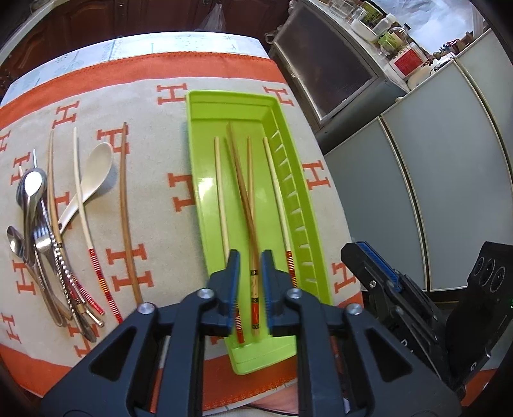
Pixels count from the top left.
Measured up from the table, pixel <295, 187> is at 3.1 centimetres.
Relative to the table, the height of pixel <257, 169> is 0.0 centimetres.
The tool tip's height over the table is 8.1 centimetres.
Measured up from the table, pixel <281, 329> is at 13.8 centimetres.
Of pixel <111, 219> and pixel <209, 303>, pixel <111, 219> is lower.
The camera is 20.8 centimetres above the table.
